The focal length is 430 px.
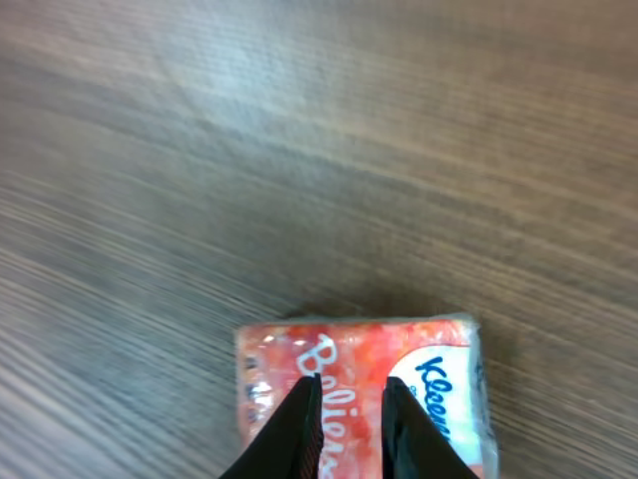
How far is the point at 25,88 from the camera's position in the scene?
0.677 ft

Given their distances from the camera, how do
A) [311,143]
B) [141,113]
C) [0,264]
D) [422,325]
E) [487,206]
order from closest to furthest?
[422,325] < [487,206] < [311,143] < [141,113] < [0,264]

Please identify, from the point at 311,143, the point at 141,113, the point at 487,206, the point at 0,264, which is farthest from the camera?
the point at 0,264

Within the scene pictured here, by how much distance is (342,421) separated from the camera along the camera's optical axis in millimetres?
120

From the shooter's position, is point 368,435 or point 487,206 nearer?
point 368,435

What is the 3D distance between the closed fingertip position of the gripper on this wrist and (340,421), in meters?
0.031

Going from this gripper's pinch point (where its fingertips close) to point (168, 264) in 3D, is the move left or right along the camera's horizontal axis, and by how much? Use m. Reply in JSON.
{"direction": "left", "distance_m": 0.067}

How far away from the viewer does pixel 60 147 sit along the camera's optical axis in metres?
0.198

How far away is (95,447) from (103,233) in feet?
0.293

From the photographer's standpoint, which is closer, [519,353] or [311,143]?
[519,353]

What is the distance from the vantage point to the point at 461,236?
142mm

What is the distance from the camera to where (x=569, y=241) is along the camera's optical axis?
0.131 m

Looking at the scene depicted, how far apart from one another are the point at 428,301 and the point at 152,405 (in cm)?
11.8

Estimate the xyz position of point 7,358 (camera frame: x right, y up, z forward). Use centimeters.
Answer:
(-13.9, -5.3, 20.3)

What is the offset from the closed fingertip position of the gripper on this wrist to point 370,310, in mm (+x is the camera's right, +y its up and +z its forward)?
(11, 10, 56)

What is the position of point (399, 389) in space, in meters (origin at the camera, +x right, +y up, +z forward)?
(0.016, -0.029, 0.082)

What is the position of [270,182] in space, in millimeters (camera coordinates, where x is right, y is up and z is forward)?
(-18, 21, 165)

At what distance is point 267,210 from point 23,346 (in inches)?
5.16

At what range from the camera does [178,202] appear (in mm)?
177

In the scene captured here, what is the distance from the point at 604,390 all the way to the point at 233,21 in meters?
0.187

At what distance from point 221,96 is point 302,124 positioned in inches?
1.46

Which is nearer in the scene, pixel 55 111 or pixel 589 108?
pixel 589 108

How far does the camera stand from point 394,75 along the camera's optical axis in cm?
15.1

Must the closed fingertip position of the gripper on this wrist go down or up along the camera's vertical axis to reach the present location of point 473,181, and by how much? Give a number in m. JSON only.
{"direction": "up", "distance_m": 0.054}

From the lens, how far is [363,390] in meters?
0.119

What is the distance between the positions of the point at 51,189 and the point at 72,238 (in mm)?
25

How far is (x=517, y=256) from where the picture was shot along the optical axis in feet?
0.445
